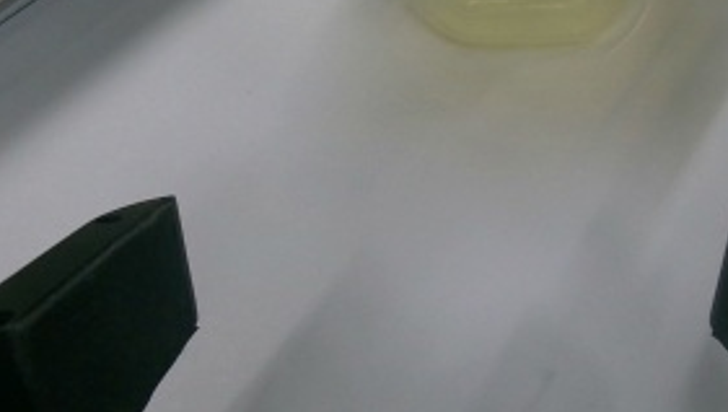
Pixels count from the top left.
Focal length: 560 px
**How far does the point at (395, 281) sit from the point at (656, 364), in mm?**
approximately 59 mm

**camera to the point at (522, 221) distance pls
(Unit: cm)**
approximately 13 cm

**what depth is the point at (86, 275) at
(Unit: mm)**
approximately 70 mm

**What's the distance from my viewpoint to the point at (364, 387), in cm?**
approximately 12 cm

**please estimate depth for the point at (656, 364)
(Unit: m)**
approximately 0.11 m

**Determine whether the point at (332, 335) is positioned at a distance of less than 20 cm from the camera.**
yes

